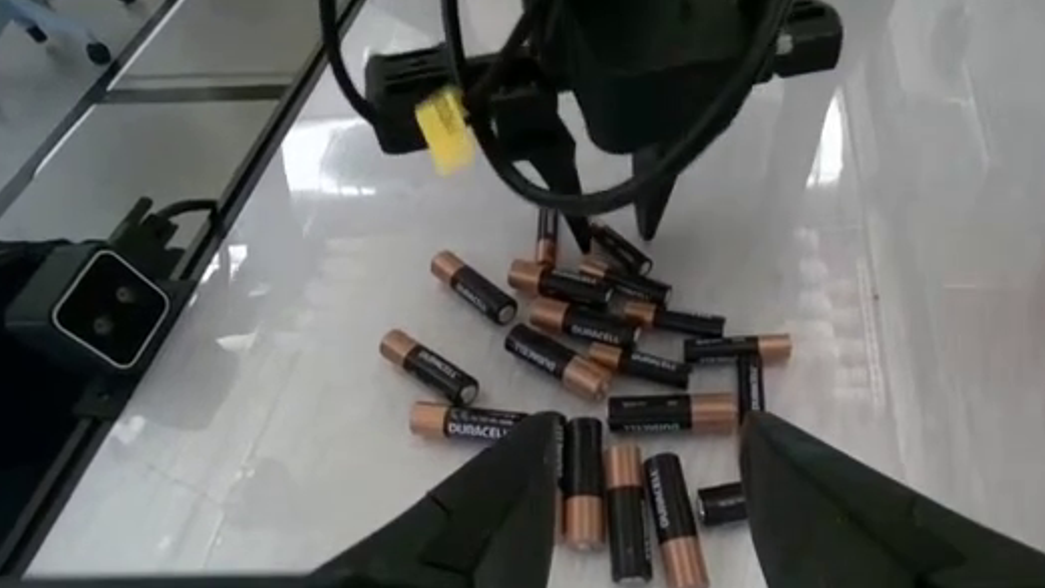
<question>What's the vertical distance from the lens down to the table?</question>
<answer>235 mm</answer>
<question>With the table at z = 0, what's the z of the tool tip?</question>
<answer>134 mm</answer>
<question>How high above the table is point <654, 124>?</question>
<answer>108 mm</answer>
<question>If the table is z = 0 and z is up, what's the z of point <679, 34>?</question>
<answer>128 mm</answer>
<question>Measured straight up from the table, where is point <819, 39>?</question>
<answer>85 mm</answer>
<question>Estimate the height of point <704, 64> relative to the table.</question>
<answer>124 mm</answer>
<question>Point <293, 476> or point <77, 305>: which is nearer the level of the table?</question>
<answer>point <293, 476></answer>
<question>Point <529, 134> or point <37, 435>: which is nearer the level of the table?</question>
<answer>point <37, 435></answer>
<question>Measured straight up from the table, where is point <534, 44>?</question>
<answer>106 mm</answer>
